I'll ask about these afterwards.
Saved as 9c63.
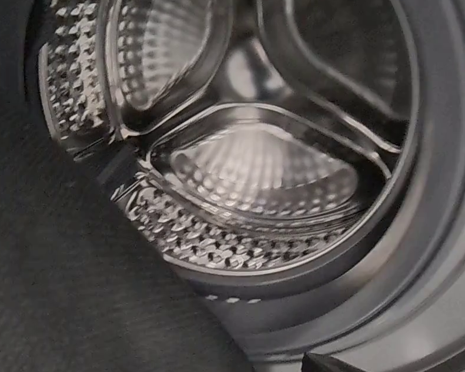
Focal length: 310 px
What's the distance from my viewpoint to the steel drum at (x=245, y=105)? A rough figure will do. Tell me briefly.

0.43 m from the camera.

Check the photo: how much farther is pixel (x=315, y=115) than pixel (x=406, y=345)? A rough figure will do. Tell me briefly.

Roughly 0.25 m.

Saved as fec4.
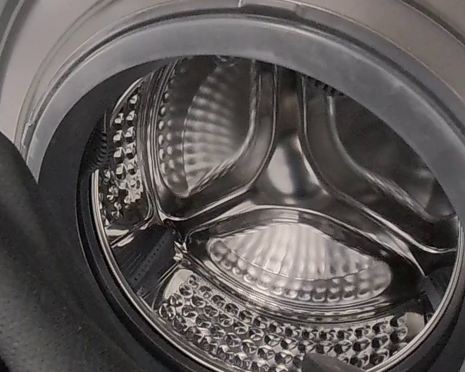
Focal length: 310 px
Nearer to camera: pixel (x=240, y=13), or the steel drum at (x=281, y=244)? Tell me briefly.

Pretty sure it's pixel (x=240, y=13).

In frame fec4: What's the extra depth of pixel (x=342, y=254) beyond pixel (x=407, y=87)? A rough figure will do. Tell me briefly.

Approximately 0.35 m.

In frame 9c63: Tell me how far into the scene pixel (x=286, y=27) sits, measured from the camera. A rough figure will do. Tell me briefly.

I'd estimate 0.36 m.

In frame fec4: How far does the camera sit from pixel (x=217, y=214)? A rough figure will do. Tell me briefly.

Roughly 0.50 m.

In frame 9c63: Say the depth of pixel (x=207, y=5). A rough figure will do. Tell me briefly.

Its depth is about 0.38 m.

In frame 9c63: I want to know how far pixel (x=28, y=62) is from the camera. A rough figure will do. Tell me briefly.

About 0.21 m.

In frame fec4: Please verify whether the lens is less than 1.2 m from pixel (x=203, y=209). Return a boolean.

true

